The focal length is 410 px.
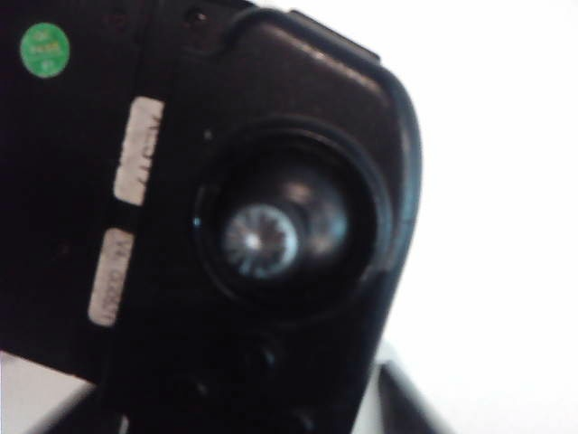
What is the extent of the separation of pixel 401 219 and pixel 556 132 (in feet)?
0.177

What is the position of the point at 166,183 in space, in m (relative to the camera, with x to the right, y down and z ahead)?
(-0.021, -0.005, 0.069)

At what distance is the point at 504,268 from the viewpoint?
10.1 centimetres

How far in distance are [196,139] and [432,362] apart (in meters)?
0.085

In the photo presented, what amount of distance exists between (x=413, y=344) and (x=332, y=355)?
0.049 metres

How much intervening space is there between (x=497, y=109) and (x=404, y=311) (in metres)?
0.054

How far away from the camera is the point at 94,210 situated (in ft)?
0.261

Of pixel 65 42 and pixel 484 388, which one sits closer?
pixel 65 42

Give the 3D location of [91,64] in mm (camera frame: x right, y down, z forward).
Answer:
(-37, -27, 75)

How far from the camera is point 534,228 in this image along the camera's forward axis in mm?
98

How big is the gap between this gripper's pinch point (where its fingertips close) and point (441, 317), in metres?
0.049

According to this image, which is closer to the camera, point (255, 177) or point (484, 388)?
point (255, 177)

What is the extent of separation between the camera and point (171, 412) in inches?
2.92

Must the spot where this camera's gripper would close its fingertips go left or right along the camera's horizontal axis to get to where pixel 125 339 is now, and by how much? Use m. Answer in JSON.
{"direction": "left", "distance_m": 0.021}

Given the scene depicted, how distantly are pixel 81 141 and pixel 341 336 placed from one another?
0.059 m

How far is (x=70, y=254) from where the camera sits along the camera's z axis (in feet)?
0.269

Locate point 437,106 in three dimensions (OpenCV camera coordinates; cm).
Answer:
(3.3, -2.5, 9.5)

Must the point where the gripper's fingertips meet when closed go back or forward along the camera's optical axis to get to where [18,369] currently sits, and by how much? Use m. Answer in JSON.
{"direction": "forward", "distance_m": 0.036}

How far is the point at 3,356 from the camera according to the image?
0.430 feet

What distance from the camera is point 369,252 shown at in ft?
0.214

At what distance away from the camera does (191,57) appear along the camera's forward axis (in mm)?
66

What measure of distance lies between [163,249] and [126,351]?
0.020 meters

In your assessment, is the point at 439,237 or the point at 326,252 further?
the point at 439,237

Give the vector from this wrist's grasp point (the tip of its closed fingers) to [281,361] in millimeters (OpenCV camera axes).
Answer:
(7, -13, -26)

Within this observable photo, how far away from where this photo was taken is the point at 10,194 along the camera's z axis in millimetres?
82
